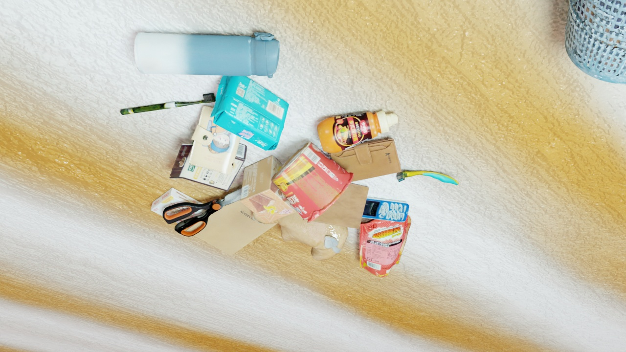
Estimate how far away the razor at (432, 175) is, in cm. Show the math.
Edges: (396, 176), (456, 180)
True span across the line of sight ≈ 12.9 cm
Span in pixels = √((456 − 396)² + (180 − 176)²) = 60 px
Focal length ≈ 450 px
Depth = focal length × true span ÷ span in pixels = 450 × 12.9 ÷ 60 = 96.8 cm
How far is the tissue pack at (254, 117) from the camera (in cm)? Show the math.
Edges: (217, 92), (283, 127)
True span across the line of sight ≈ 13.1 cm
Span in pixels = √((283 − 217)² + (127 − 92)²) = 75 px
Depth = focal length × true span ÷ span in pixels = 450 × 13.1 ÷ 75 = 78.6 cm
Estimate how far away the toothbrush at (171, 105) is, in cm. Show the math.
Edges: (120, 110), (215, 97)
True span across the line of sight ≈ 17.6 cm
Span in pixels = √((215 − 120)² + (110 − 97)²) = 96 px
Depth = focal length × true span ÷ span in pixels = 450 × 17.6 ÷ 96 = 82.5 cm
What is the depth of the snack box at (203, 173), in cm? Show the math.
Edges: (172, 167), (241, 167)
True span across the line of sight ≈ 14.0 cm
Span in pixels = 241 − 172 = 69 px
Depth = focal length × true span ÷ span in pixels = 450 × 14.0 ÷ 69 = 91.3 cm
